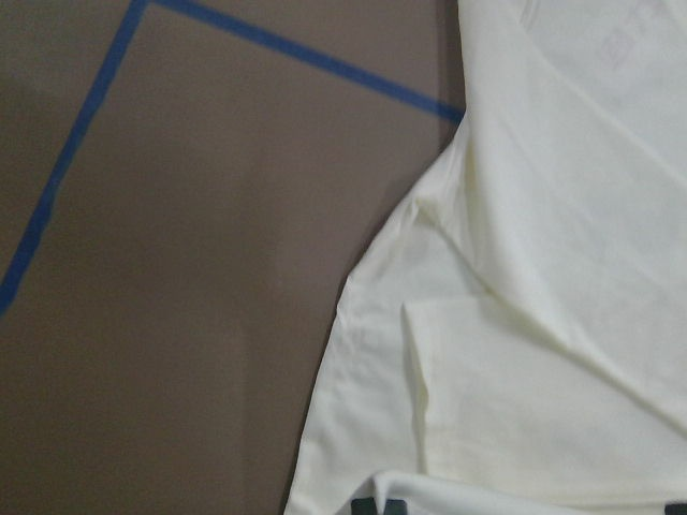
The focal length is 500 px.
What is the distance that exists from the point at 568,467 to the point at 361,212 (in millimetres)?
197

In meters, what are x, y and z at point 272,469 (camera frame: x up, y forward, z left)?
(-0.117, 0.278, 0.040)

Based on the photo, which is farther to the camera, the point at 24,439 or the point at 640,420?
the point at 640,420

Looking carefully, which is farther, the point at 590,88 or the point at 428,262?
the point at 590,88

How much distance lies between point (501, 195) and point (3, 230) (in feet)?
0.96

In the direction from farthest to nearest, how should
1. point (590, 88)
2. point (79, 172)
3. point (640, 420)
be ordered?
point (590, 88) > point (640, 420) > point (79, 172)

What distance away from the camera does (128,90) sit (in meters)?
0.30

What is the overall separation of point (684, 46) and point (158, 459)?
0.44m

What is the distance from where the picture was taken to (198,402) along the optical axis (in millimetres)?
278

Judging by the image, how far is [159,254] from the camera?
0.29 metres

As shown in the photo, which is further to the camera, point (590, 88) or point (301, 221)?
point (590, 88)

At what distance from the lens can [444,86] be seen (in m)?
0.32

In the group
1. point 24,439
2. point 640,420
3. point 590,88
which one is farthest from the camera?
point 590,88

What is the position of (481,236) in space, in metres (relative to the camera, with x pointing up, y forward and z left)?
(0.015, 0.311, -0.086)

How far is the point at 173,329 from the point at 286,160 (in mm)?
119

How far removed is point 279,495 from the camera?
277 millimetres

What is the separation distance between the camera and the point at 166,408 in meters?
0.28

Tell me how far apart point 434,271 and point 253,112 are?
147 millimetres

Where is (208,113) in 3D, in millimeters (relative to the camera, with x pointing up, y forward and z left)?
(89, 301, 81)

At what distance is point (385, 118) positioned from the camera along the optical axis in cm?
31.5

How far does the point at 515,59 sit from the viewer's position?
1.087 feet

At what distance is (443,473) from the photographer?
290 mm

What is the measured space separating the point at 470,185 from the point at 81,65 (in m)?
0.25
